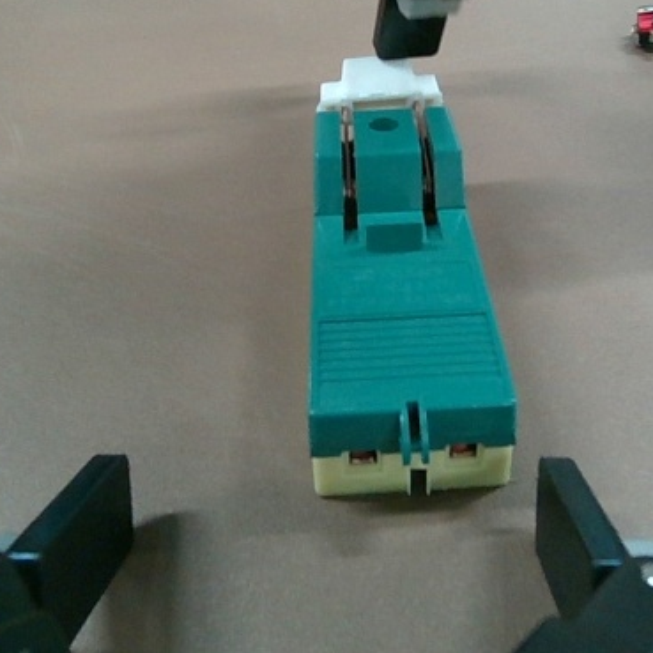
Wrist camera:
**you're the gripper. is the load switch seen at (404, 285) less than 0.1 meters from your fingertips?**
yes

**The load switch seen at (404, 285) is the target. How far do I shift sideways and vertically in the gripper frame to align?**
right: 0.017 meters, up: 0.050 meters

